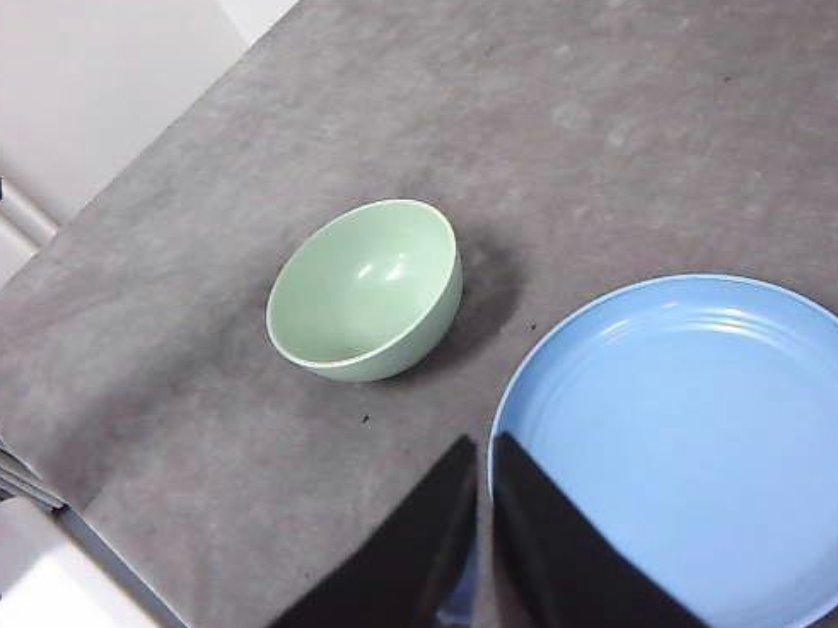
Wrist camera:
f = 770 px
**Question:** How much left-right adjustment before the fingers are lined up with the plate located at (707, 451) in cm?
**Answer:** For the plate: 11.4 centimeters to the right.

**Question:** How much left-right adjustment before the fingers are lined up with the bowl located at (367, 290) in cm?
**Answer:** For the bowl: 8.3 centimeters to the left.

**Question:** How far should the end effector advance along its axis to be level with the bowl in cm?
**Answer:** That'd be 41.2 centimeters.

